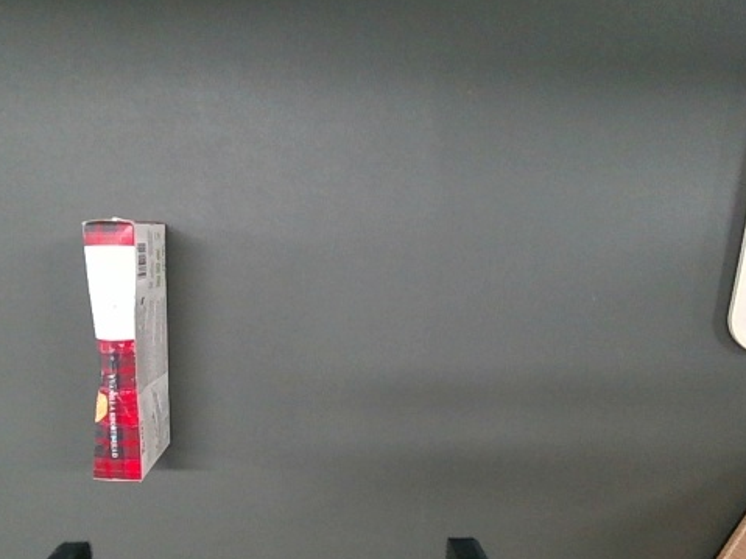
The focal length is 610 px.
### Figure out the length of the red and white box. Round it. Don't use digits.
Eight inches.

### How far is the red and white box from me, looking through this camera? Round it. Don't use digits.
Seventeen inches.

